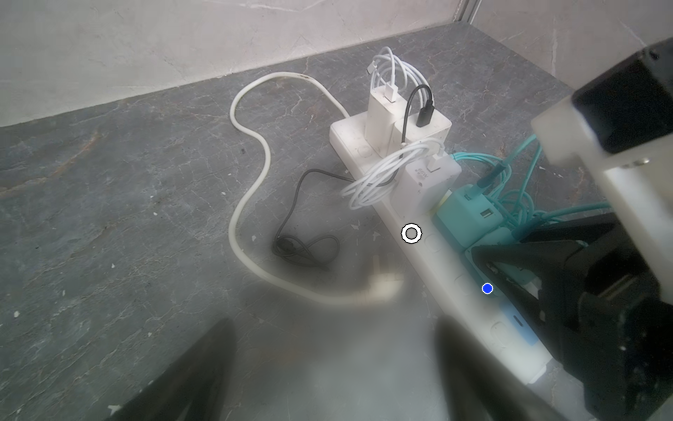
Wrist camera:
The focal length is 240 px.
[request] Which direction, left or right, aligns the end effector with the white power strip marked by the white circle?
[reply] Right
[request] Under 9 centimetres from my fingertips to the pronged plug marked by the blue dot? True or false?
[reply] False
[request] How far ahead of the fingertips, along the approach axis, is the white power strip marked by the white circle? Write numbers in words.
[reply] Thirteen centimetres
